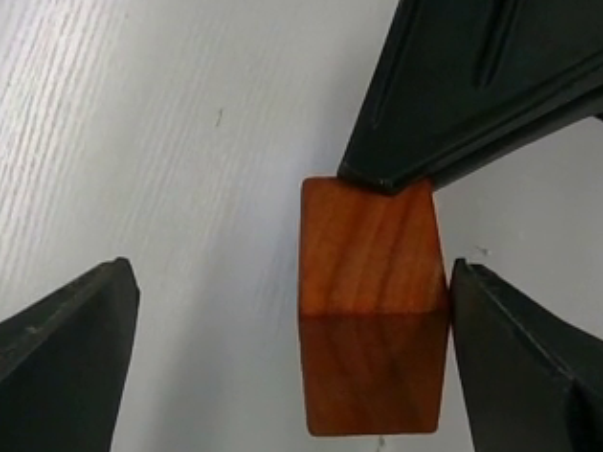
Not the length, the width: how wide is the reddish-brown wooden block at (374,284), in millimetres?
29 mm
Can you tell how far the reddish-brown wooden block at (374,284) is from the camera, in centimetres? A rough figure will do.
15 cm
